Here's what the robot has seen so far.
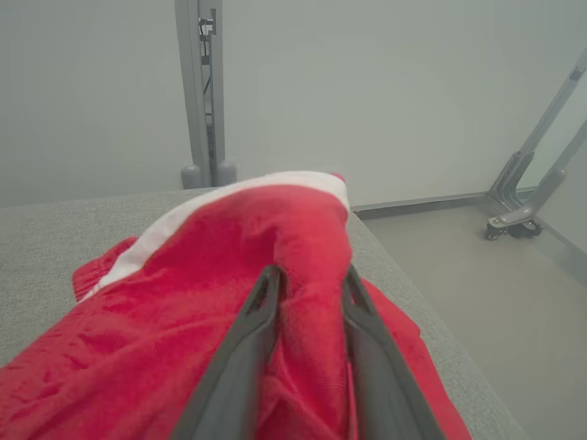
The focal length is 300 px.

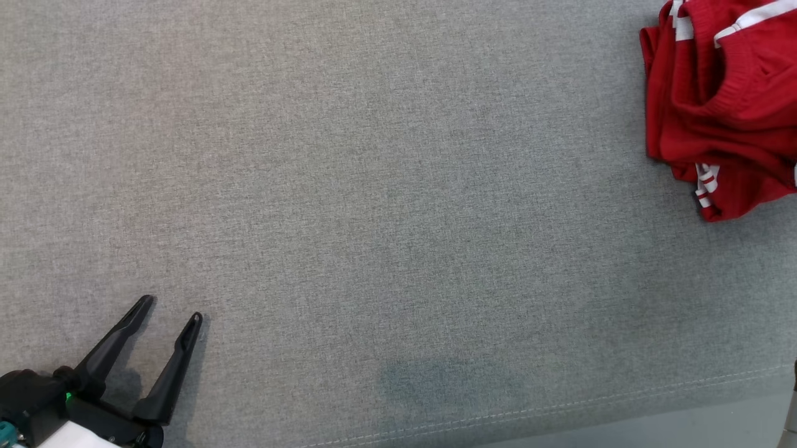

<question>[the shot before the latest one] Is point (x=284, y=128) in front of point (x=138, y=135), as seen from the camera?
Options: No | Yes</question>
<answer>No</answer>
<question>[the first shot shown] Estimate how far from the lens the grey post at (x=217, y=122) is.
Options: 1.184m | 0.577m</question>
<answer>0.577m</answer>
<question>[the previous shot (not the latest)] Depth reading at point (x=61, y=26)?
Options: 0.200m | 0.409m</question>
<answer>0.409m</answer>
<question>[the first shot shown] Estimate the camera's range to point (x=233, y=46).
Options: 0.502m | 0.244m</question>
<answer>0.502m</answer>
